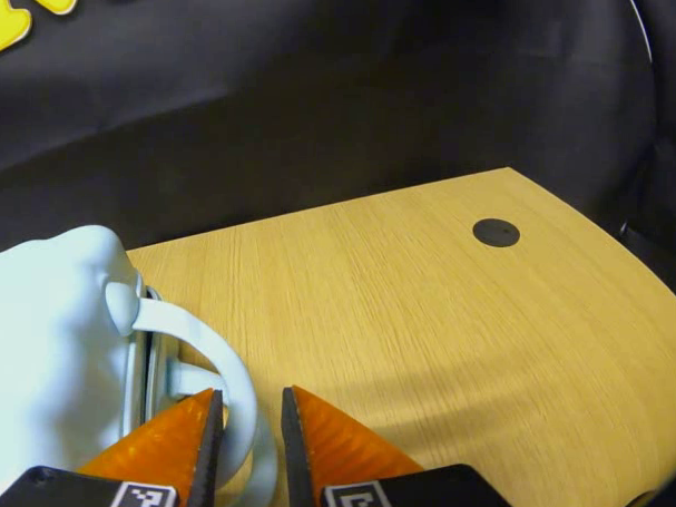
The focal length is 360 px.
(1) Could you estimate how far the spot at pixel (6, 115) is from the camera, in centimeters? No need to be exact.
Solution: 23 cm
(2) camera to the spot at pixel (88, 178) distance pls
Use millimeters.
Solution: 319 mm
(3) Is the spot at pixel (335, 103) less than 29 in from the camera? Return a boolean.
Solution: True
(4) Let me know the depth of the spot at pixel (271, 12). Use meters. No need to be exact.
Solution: 0.26 m
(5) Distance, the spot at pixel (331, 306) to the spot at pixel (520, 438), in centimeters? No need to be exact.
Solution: 21 cm
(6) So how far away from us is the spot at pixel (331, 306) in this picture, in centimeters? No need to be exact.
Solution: 31 cm
